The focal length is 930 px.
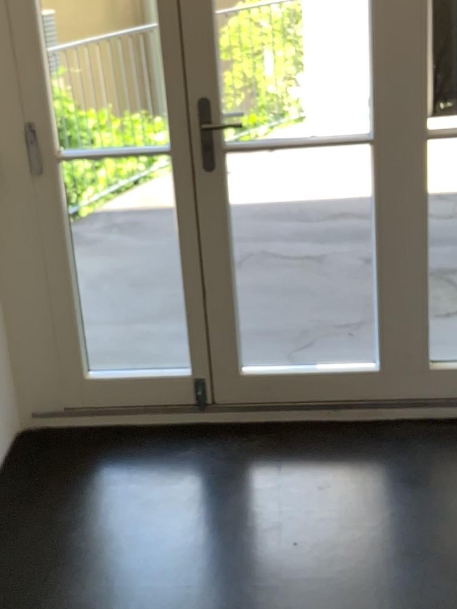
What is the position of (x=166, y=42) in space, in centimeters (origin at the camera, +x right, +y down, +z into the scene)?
(-19, -79, 273)

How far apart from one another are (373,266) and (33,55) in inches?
49.4

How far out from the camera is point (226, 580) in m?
2.43

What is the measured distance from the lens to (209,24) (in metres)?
2.71

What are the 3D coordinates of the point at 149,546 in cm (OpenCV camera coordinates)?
(-22, 66, 259)

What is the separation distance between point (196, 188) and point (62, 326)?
0.66 m

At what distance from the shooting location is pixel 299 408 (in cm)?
316

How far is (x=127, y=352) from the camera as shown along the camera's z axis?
3187 millimetres

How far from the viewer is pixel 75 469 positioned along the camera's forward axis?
298 centimetres

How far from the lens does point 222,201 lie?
2.92 meters

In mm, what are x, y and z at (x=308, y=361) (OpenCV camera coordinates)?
(290, 203, 3394)

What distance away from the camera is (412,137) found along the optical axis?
2.79m

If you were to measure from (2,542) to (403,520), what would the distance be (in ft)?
3.66

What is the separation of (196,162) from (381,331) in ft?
2.64

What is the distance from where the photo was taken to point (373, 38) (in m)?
2.68

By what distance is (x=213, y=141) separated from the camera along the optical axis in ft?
9.32
